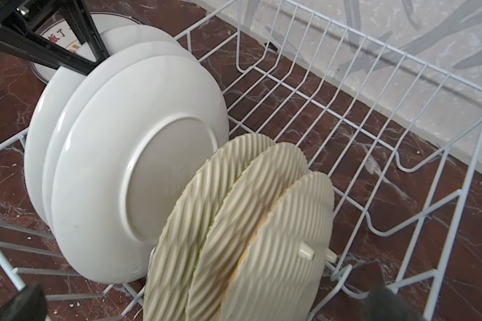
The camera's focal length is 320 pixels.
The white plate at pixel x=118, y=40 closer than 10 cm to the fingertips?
No
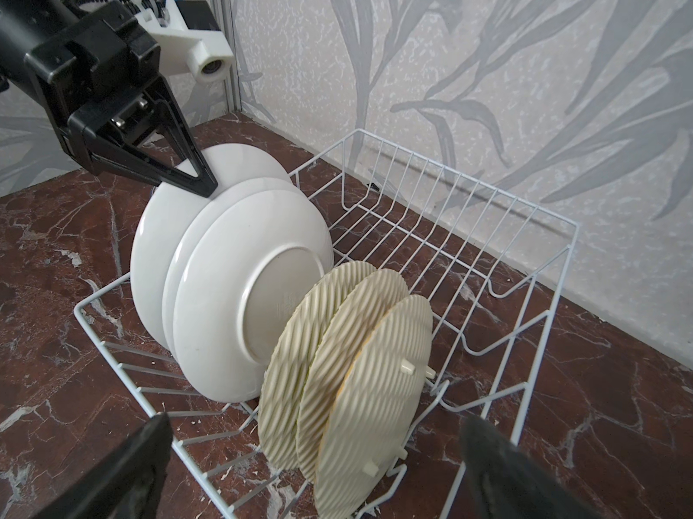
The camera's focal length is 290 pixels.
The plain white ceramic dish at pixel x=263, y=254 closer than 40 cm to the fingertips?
Yes
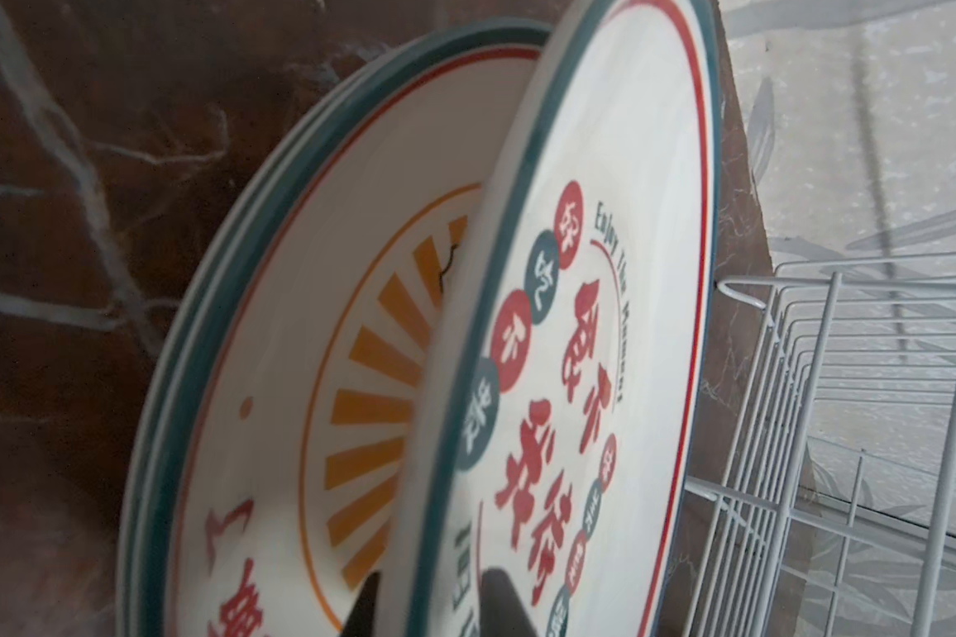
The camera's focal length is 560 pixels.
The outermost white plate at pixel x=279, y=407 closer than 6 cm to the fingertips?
Yes
